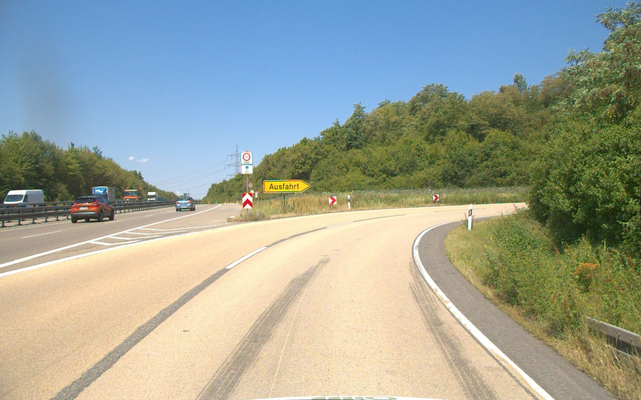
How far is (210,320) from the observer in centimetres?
626

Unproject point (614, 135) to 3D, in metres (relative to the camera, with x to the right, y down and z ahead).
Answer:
(6.43, -1.31, 11.99)

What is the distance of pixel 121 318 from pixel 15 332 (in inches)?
42.9

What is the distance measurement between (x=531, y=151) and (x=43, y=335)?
748 inches

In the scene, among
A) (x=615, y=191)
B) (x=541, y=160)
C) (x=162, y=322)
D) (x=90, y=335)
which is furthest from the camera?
(x=541, y=160)

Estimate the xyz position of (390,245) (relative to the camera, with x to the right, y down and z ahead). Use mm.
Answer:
(1829, 1303, 15154)

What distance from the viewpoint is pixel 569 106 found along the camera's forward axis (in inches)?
699

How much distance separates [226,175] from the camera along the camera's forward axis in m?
26.9

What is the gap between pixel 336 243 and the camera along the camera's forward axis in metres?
15.3

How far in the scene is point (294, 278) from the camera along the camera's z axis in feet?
30.5

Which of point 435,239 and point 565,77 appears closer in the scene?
point 435,239

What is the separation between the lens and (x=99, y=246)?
14381 mm

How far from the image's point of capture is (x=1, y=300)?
7.35 m

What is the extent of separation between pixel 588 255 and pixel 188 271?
798 cm

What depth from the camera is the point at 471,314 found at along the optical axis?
6.92 m

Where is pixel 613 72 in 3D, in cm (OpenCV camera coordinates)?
(753, -311, 1409)

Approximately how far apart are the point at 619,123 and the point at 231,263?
31.3 ft

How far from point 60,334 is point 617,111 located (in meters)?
13.0

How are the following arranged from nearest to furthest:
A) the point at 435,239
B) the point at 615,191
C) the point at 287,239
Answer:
the point at 615,191, the point at 287,239, the point at 435,239

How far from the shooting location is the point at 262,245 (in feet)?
47.6

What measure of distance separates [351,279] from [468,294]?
6.57 ft

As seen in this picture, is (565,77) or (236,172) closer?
(565,77)

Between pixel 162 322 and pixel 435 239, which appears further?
pixel 435 239
